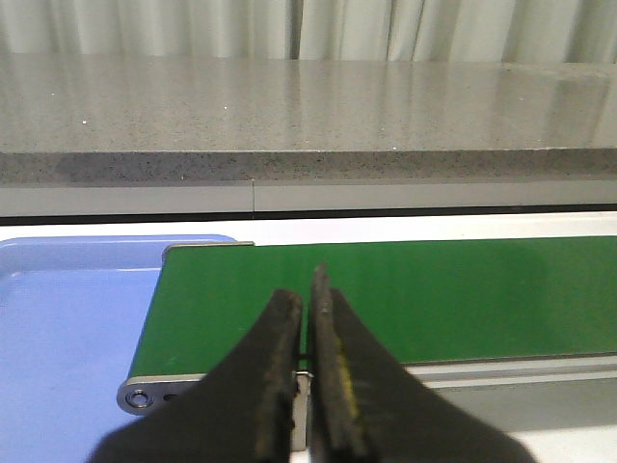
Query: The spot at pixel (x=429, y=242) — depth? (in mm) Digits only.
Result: 440
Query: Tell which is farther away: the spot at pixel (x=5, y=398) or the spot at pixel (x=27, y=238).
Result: spot at pixel (x=27, y=238)
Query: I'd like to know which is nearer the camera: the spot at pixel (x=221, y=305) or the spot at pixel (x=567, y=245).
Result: spot at pixel (x=221, y=305)
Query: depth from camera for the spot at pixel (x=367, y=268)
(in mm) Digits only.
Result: 401
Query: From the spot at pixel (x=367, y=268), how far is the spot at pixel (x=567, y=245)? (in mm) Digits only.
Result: 195
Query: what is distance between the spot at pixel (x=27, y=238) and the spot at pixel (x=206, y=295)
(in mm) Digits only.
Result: 252
